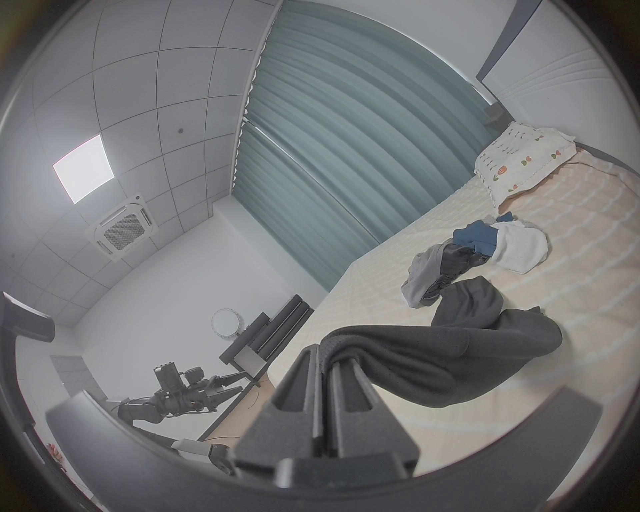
How do the spot at [330, 119] and the spot at [169, 317] compare, which is closer to the camera? Tell me briefly.
The spot at [330, 119].
Which of the spot at [308, 113] and the spot at [168, 337] is at the greater distance from the camera? Answer in a sentence.
The spot at [168, 337] sits farther back.
Could you estimate how far the spot at [299, 257] is from the camera (feet)? Answer in a sentence.
It's about 10.4 feet away.
Find the distance between the spot at [249, 306] and the camera. [feet] Tell me briefly.
Depth: 9.7 feet.
Report the depth value at the spot at [253, 370]. [feet] Tell me briefly.
8.2 feet.
